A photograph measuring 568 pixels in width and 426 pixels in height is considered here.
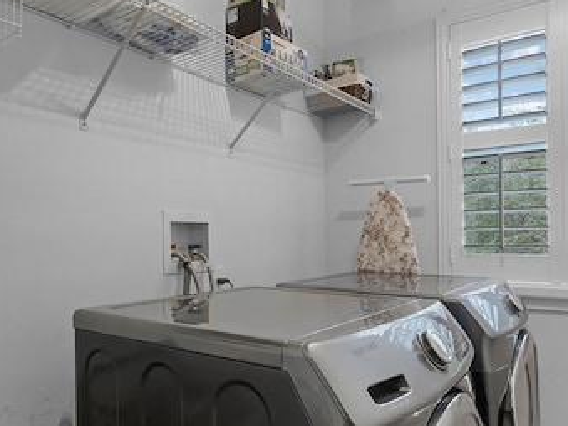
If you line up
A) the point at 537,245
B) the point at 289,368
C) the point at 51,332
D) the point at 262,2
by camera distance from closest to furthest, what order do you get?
the point at 289,368, the point at 51,332, the point at 262,2, the point at 537,245

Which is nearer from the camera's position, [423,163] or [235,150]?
[235,150]

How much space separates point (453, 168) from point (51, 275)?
188cm

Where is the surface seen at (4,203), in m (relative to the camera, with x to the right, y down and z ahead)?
(-0.75, -0.02, 1.26)

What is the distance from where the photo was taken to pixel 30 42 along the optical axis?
1.35 metres

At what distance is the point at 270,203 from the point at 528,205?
1.15m

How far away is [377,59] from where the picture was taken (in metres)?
2.68

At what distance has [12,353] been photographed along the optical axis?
1248 mm

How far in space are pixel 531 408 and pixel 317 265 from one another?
4.05ft

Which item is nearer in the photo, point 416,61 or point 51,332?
point 51,332

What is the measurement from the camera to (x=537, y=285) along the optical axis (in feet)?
7.28

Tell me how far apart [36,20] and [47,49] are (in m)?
0.08

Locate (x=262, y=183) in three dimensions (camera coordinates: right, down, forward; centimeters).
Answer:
(-11, -13, 225)

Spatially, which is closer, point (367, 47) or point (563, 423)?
point (563, 423)

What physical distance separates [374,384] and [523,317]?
3.73 feet

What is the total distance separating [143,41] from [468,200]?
1.65m

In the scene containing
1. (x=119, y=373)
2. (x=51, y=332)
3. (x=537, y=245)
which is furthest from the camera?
(x=537, y=245)

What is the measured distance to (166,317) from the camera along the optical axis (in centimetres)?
104

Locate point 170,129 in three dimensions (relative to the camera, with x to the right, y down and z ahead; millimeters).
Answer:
(-422, -301, 1778)

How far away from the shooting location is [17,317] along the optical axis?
1264 mm

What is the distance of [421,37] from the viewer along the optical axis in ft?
8.41

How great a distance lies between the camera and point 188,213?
5.95ft

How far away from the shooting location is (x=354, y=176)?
2.69 metres
